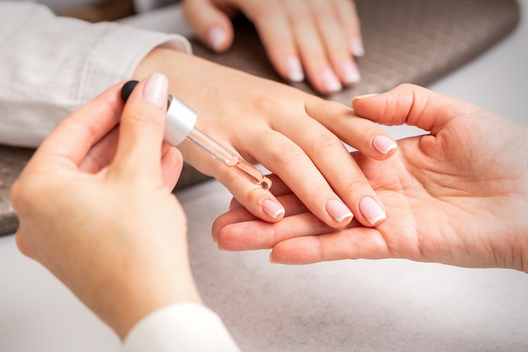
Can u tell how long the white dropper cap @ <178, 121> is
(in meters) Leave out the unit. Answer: 0.018
